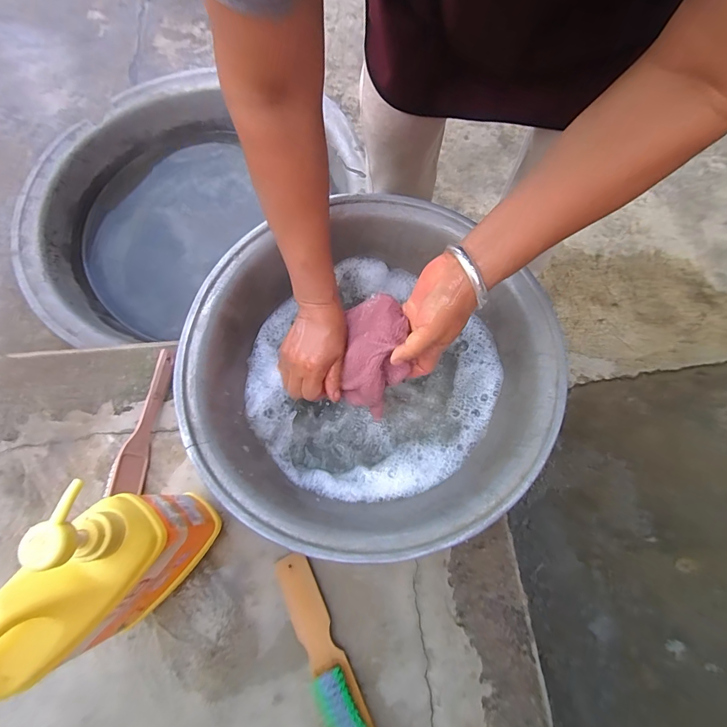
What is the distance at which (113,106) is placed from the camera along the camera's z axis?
0.918 m

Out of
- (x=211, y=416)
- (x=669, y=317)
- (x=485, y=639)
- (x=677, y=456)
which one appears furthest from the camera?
(x=669, y=317)

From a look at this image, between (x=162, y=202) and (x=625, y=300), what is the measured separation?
1.257 metres

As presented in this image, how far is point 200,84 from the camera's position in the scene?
94.6cm

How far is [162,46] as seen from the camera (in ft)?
4.389

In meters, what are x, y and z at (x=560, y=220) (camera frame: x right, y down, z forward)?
(0.161, -0.117, 0.296)

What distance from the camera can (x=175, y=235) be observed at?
995mm

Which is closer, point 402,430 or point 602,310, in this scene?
point 402,430

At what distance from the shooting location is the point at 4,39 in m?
1.337

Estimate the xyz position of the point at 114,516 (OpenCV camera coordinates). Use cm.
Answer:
(-19.0, 11.7, 28.7)

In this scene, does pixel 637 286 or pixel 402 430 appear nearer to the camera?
pixel 402 430

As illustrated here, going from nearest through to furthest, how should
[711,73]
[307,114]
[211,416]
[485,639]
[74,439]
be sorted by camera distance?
[711,73] < [307,114] < [211,416] < [485,639] < [74,439]

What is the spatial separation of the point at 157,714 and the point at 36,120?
5.438ft

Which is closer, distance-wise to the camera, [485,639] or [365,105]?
[485,639]

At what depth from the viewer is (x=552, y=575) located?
777mm

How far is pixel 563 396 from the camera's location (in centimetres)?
38.0

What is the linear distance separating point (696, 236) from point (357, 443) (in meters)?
1.157

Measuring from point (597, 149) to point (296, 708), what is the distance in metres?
0.609

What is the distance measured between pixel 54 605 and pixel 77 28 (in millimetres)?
1978

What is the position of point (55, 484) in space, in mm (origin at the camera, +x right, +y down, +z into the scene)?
(-390, 153, 475)

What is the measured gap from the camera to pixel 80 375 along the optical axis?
20.68 inches

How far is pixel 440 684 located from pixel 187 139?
1276 mm

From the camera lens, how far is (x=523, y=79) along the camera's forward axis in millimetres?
442
